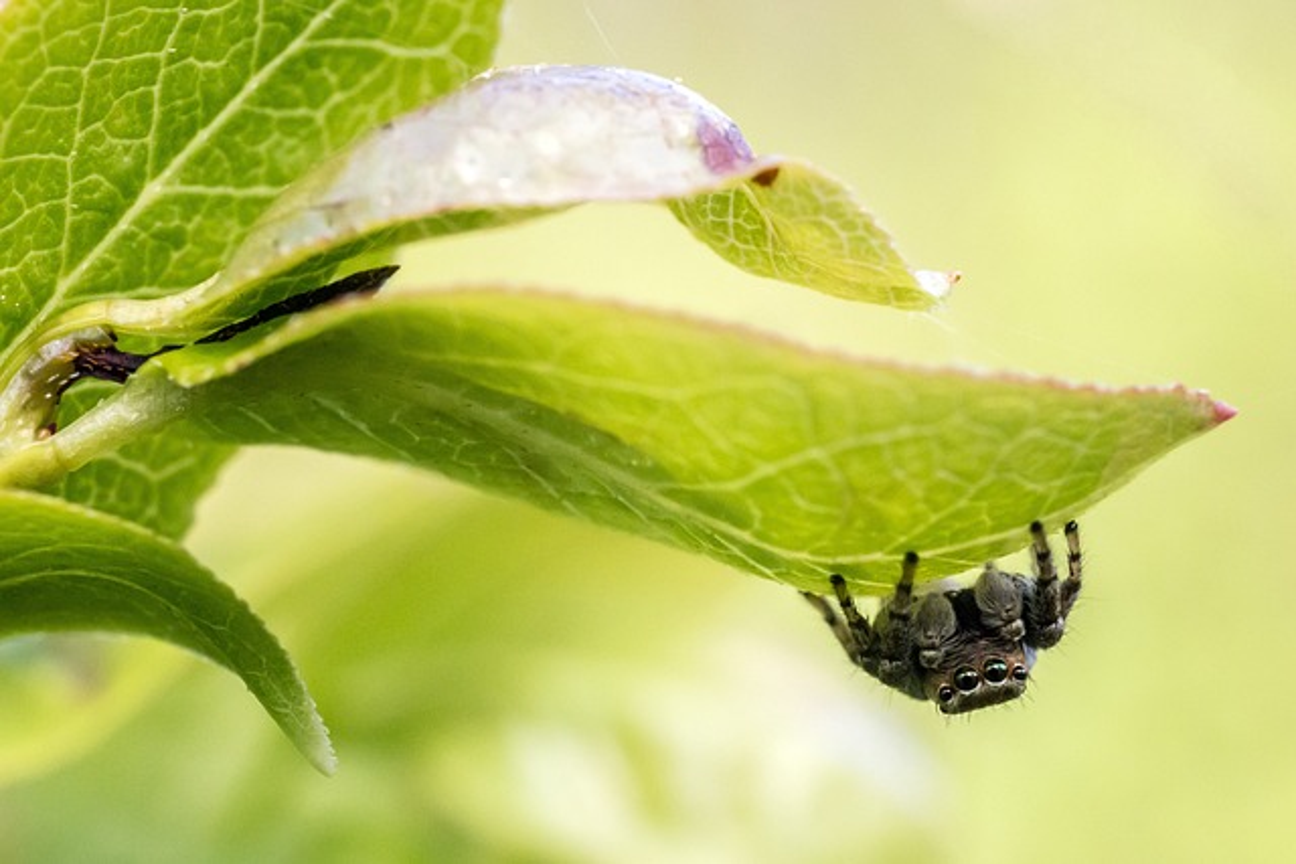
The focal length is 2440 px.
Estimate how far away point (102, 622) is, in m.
0.083
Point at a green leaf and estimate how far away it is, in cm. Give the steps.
Pixel: (679, 423)
Edge pixels: (11, 464), (1216, 423)
Apparent size = sqrt((1216 - 11)^2 + (464 - 423)^2) = 1206 px
True size: about 3.6 cm
Distance from the camera = focal length * true size / apparent size = 2440 * 3.6 / 1206 = 7.3 cm
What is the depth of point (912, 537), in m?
0.075
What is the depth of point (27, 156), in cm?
7.8
